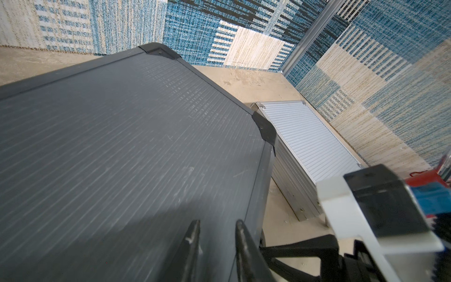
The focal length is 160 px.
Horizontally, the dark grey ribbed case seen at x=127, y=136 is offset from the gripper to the left.
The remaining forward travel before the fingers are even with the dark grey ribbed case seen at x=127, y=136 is 5.4cm.
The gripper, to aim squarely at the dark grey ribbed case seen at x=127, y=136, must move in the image up.
